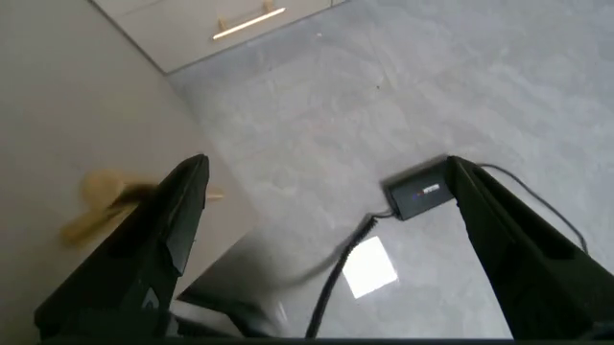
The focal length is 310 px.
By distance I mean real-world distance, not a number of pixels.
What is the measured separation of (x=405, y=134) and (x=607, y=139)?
52.5cm

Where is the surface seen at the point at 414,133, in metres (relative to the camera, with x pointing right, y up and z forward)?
(0.286, 0.100, 0.808)

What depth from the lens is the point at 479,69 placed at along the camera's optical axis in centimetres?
81.8

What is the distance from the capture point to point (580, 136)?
799 mm

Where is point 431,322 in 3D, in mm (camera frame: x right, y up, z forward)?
(319, -378, 779)

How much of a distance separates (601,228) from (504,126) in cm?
35.5

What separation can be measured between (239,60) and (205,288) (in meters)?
0.57

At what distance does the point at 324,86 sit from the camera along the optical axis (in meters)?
0.82

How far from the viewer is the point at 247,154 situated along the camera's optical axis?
78.9 centimetres

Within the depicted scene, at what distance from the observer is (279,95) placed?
0.81 m

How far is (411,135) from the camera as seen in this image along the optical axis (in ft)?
2.65

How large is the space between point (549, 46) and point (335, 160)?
2.142 ft

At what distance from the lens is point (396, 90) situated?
0.82 m

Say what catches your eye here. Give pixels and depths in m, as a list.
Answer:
- grey floor (369, 144): 0.807 m

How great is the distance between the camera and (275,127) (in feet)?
2.64
